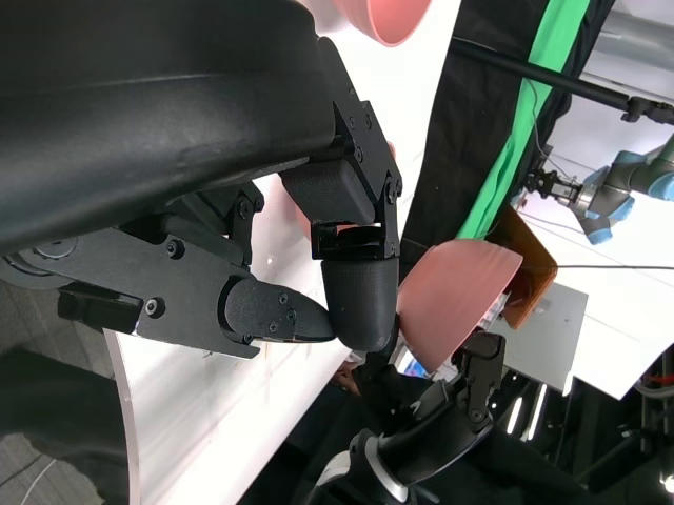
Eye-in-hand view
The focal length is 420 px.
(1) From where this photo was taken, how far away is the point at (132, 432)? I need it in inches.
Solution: 12.8
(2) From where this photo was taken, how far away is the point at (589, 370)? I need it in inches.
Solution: 93.2
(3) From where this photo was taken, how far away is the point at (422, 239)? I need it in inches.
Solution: 40.6
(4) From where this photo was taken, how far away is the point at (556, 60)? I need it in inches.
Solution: 31.0
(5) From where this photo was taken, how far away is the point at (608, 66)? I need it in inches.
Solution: 63.0
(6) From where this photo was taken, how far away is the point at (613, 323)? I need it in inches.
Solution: 84.9
